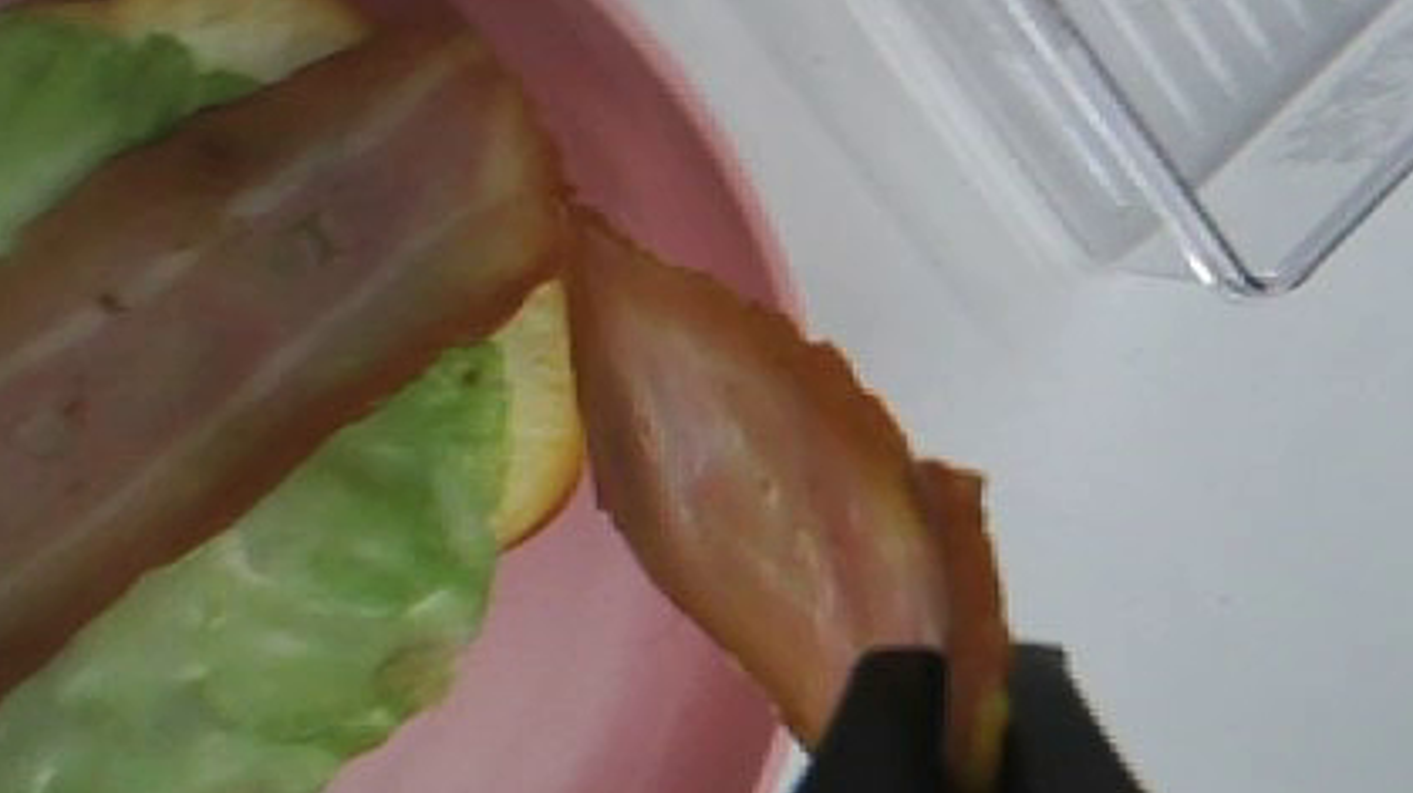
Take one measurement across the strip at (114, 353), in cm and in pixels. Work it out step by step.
True size ≈ 4.3 cm
Endpoints: (20, 237), (241, 510)
Size in the image = √((241 - 20)² + (510 - 237)²) = 351 px
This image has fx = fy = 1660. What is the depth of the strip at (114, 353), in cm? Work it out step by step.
Depth = focal length · true size / size in the image = 1660 · 4.3 / 351 = 20.3 cm
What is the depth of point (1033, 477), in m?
0.30
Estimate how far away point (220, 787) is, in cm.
22.1
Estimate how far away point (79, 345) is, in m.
0.21
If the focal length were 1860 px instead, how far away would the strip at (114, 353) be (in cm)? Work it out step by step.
Depth = focal length · true size / size in the image = 1860 · 4.3 / 351 = 22.8 cm
